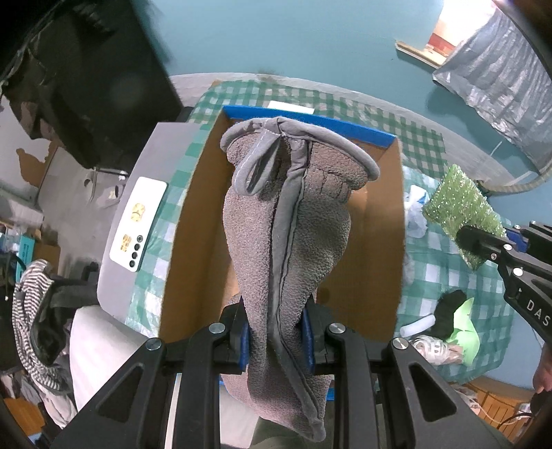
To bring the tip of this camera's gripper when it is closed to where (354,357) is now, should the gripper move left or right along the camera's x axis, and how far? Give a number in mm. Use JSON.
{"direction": "right", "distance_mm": 28}

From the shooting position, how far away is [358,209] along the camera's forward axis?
312mm

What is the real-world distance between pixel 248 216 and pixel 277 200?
1.6 centimetres

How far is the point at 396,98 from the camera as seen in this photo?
0.672 metres

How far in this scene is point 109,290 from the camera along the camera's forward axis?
0.286 m

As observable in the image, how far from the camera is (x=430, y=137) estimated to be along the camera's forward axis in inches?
28.21

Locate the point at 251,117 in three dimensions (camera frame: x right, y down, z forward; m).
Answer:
(-0.030, -0.147, 0.241)

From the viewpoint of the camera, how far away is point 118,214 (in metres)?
0.316

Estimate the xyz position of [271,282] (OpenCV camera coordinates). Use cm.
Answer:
(-0.1, 2.2, 9.2)

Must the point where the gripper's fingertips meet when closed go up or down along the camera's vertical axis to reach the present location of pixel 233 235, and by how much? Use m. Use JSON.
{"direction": "up", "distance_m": 0.034}

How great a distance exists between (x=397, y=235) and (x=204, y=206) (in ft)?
0.748

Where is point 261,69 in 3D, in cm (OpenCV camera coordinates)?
(-6.0, -72.2, 73.1)

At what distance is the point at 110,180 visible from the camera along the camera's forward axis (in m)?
1.129

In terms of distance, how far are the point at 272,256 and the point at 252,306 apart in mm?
24

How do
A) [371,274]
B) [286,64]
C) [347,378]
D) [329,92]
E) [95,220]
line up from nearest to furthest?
1. [347,378]
2. [371,274]
3. [286,64]
4. [329,92]
5. [95,220]

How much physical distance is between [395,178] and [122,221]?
43.1cm

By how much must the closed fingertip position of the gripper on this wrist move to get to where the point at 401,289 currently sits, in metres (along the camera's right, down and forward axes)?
(0.121, 0.020, 0.041)

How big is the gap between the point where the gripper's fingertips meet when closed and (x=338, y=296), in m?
0.187

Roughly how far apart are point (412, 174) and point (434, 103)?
0.683 m

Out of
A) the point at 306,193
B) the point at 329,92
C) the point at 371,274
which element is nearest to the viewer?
the point at 306,193

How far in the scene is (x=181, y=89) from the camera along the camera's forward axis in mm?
896

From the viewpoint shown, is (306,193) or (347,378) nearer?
(347,378)

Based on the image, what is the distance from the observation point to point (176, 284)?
0.205 m

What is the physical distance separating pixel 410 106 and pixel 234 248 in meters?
1.022

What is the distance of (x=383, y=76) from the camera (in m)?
0.591

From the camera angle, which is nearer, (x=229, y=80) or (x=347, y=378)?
(x=347, y=378)

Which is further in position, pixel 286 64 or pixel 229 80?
pixel 229 80
